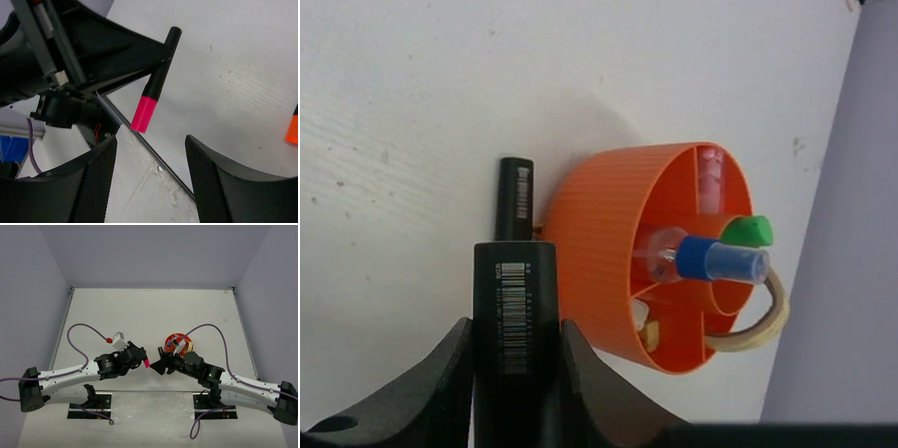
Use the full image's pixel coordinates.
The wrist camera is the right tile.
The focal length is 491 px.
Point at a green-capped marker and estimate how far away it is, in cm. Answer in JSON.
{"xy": [749, 232], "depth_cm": 28.5}
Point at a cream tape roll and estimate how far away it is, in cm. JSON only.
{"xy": [761, 323], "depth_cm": 31.8}
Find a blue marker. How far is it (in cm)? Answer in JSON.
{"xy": [708, 256], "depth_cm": 24.0}
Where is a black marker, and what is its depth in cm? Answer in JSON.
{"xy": [516, 191], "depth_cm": 31.1}
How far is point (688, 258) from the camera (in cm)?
24.6
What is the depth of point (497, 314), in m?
0.14
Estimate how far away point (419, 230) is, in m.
0.28
